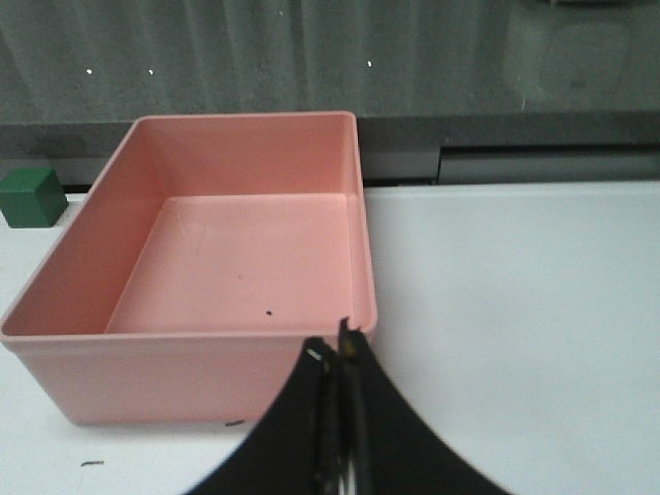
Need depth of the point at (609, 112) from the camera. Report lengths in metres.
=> 0.566 m
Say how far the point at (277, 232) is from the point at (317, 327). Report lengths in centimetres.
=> 14.3 cm
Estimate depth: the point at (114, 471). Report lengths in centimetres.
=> 34.9 cm
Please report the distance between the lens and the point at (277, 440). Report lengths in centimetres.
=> 7.4 cm
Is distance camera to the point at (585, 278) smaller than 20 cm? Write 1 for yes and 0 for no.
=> 0
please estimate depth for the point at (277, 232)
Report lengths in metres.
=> 0.550 m
